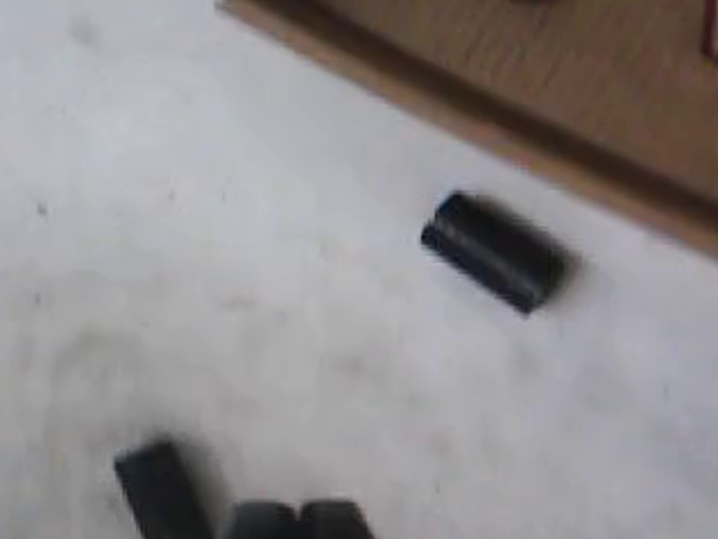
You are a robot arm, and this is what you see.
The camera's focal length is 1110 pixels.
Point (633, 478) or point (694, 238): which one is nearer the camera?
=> point (694, 238)
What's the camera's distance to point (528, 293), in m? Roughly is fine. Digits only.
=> 0.27
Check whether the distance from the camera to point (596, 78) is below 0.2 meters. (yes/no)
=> No
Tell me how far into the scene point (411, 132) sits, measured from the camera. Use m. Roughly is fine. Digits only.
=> 0.30
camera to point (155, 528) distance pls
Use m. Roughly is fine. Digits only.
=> 0.30
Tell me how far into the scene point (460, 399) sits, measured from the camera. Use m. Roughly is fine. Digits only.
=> 0.29
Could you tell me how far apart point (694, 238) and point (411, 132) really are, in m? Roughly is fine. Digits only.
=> 0.09
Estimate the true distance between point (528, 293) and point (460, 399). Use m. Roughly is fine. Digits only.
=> 0.04
